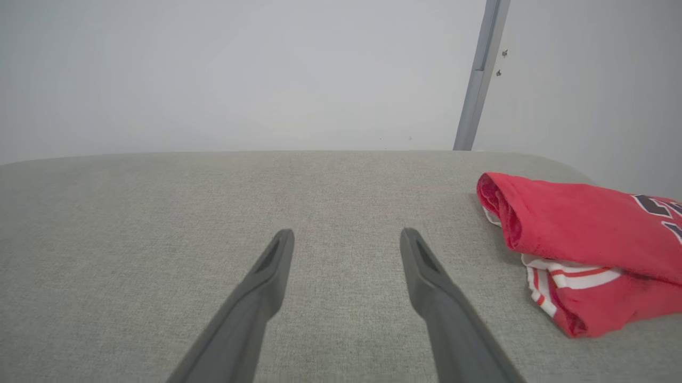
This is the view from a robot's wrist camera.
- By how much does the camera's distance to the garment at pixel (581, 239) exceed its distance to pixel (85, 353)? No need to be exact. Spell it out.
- three centimetres
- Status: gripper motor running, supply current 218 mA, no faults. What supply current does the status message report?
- 218 mA
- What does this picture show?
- A gripper's two dark fingers reach over a grey surface, with a folded red piece of clothing with white trim off to the right.
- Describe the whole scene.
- Two dark gripper fingers point forward over a plain grey surface with nothing between them. A folded red garment with white stripes and dark lettering lies at the right edge. Behind the surface is a pale, plain background with a grey metal strip towards the right.
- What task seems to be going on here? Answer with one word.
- Folding
